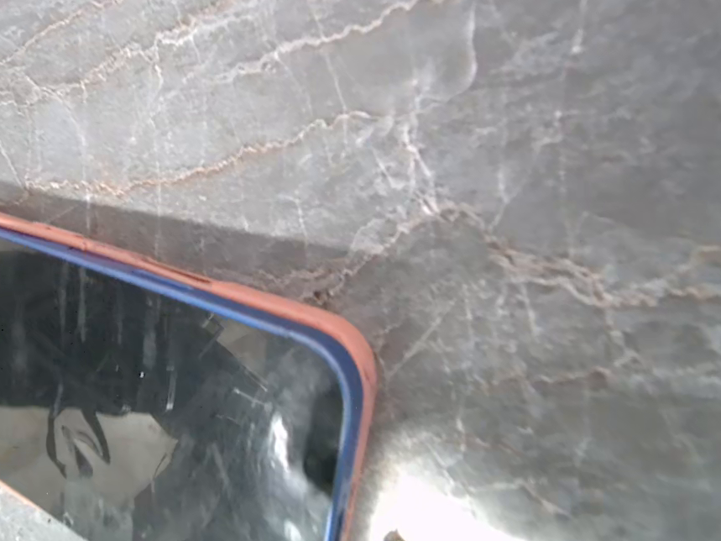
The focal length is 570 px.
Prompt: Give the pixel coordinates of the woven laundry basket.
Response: not in view

Prompt: how far the spot at pixel (42, 192) from the phone located at (133, 391)
Response: approximately 2.7 in

Prompt: Camera distance of the spot at pixel (691, 23)?
Response: approximately 4.1 in

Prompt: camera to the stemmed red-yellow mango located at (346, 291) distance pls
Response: not in this picture

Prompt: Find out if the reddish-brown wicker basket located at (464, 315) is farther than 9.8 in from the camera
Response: not in view

Prompt: How far away does the spot at pixel (147, 459) sit from the point where this was shot?
Response: approximately 5.0 in

